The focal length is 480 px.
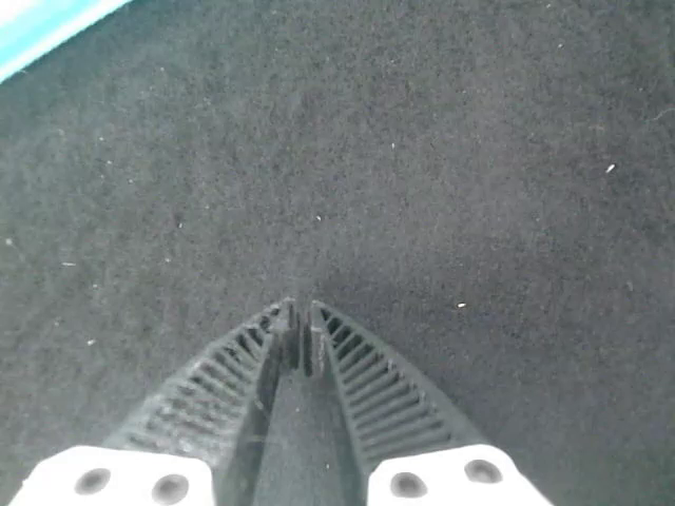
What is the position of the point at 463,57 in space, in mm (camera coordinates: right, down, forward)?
(39, -56, 141)

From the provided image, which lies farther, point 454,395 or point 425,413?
point 454,395

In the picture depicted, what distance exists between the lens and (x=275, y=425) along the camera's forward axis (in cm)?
13.2

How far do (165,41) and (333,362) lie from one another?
10.7 cm

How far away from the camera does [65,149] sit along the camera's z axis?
0.467 feet

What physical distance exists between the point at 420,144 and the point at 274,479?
0.10m

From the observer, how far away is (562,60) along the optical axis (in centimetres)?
14.0

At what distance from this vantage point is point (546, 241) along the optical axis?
0.14m

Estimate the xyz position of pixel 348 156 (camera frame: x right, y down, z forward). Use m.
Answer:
(0.005, -0.026, 0.140)

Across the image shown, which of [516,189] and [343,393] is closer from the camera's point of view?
[343,393]

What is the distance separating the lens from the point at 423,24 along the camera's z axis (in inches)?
5.60

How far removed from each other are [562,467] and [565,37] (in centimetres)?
12.2

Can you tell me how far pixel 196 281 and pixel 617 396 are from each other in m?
0.12

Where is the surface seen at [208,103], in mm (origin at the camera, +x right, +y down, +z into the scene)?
(-36, -42, 142)

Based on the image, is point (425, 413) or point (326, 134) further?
point (326, 134)

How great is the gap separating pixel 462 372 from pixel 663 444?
5.8cm

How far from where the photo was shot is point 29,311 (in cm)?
13.9

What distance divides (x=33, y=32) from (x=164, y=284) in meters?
0.09

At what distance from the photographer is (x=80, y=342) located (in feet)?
0.45

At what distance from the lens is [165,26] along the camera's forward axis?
144 mm

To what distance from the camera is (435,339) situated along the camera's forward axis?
5.34 inches
